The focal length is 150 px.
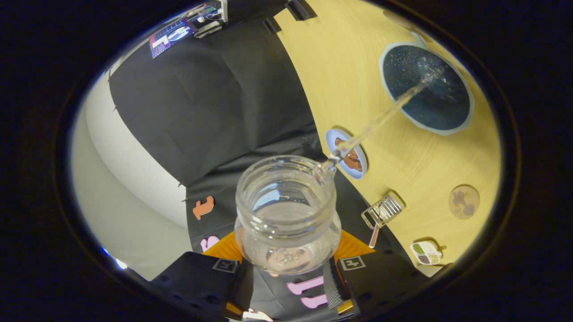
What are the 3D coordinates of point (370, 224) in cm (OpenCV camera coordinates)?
(24.1, 19.9, 36.3)

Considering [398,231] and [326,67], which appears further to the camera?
[398,231]

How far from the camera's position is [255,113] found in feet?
3.550

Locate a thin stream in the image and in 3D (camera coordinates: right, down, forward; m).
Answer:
(380,121), at (0.197, -0.113, 0.263)

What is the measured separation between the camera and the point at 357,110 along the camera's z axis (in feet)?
1.047

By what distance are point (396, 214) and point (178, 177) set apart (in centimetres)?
209.3

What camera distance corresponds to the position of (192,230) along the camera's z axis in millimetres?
1084

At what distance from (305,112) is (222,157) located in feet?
3.001

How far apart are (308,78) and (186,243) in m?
4.068

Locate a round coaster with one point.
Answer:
(464, 202)

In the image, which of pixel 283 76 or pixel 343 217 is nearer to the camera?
pixel 343 217

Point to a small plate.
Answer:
[346, 154]

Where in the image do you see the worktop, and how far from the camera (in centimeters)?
(340, 66), 25.0 centimeters

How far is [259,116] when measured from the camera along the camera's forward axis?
3.600ft

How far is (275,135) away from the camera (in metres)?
1.229

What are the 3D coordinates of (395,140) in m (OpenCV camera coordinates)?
(0.224, -0.063, 0.252)

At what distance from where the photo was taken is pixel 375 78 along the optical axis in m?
0.191

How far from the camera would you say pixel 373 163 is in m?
0.393

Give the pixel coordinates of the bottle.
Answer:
(287,214)

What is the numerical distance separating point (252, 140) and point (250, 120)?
214mm

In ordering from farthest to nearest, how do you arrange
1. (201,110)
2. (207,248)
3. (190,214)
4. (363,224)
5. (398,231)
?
(190,214)
(201,110)
(207,248)
(363,224)
(398,231)

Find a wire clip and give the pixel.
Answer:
(383, 209)

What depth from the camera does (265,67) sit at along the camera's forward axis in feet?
2.726
